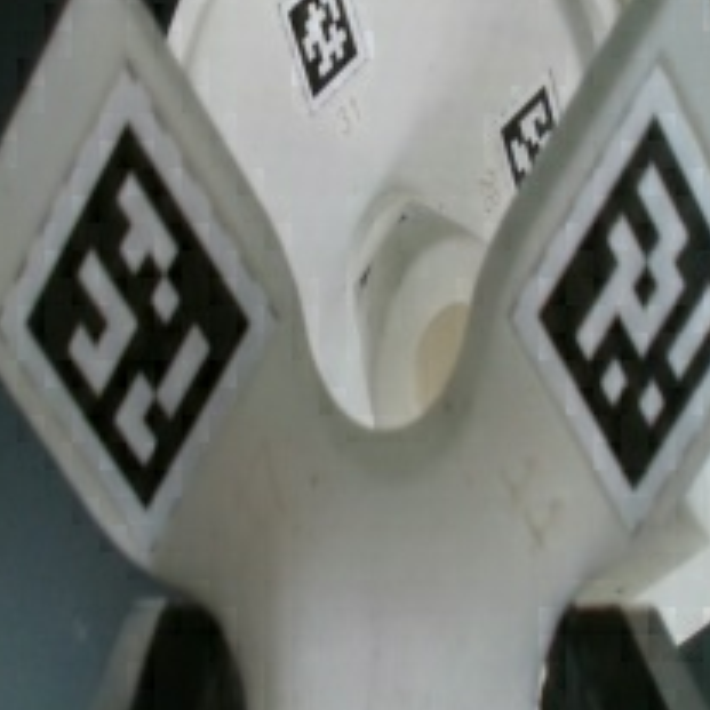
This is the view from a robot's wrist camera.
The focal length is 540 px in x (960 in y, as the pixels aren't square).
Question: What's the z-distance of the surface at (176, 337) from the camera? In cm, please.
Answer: 6.5 cm

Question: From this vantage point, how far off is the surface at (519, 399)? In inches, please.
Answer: 2.7 in

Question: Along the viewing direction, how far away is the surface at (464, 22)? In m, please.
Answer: 0.215 m

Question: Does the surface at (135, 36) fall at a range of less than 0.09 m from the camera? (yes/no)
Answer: Yes

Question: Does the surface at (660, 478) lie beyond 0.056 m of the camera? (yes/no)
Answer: Yes

